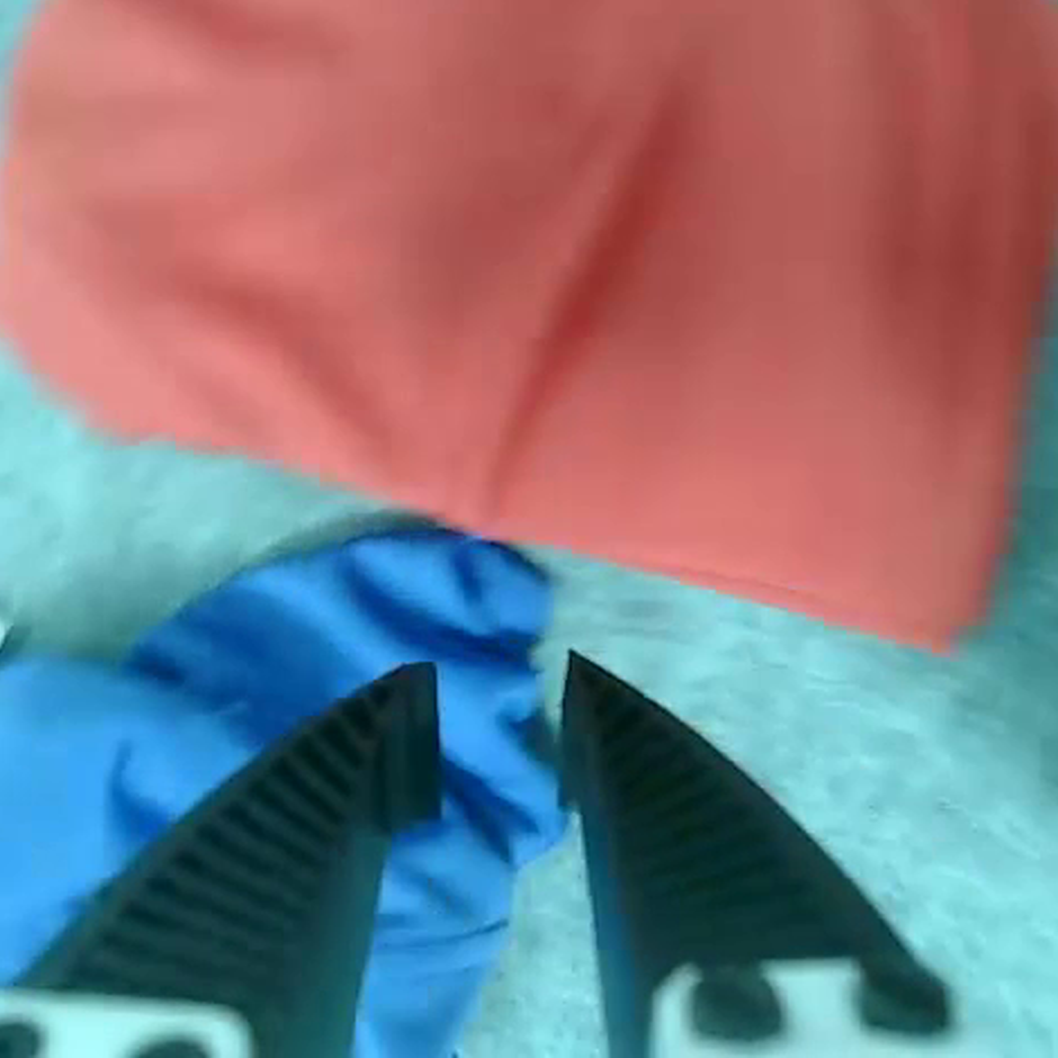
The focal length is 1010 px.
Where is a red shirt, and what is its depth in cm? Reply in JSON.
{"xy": [545, 273], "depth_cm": 19.3}
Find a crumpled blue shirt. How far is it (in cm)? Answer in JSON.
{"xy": [187, 766], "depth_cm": 20.1}
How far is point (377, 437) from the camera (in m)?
0.206
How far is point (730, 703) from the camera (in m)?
0.207
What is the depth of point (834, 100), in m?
0.174
